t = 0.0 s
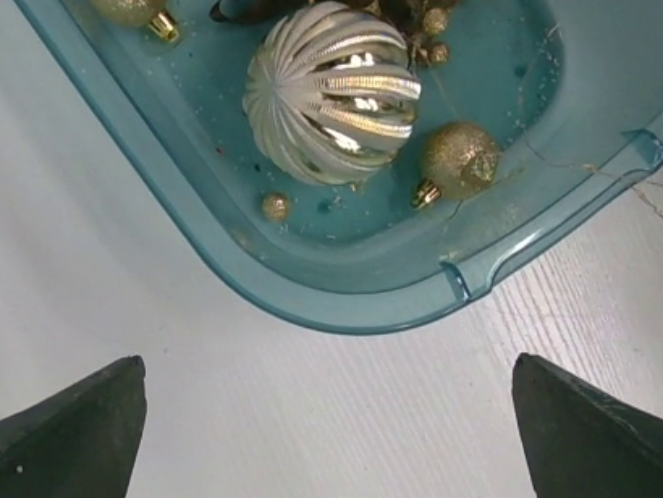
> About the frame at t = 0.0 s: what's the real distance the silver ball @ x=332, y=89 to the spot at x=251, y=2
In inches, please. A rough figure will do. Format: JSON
{"estimate_in": 4}
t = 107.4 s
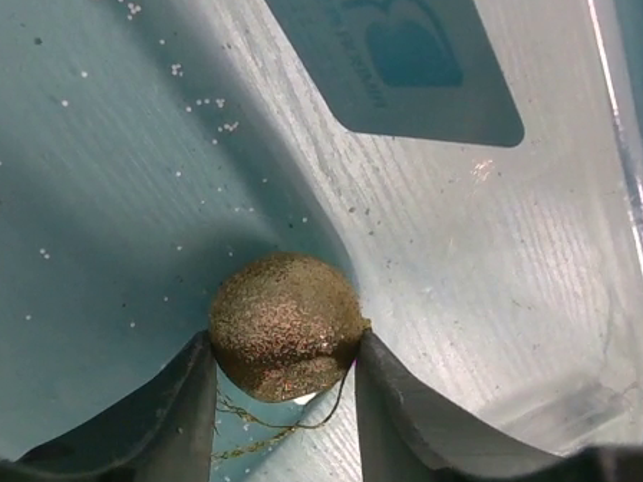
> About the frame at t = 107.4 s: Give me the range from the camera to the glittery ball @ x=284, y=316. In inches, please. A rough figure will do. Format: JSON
{"estimate_in": 5}
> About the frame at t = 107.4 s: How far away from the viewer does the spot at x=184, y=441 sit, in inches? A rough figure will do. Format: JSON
{"estimate_in": 3}
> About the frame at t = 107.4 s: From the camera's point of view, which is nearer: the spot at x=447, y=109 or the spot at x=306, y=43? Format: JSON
{"estimate": "spot at x=306, y=43"}
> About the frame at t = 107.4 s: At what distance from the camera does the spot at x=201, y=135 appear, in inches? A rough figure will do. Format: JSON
{"estimate_in": 5}
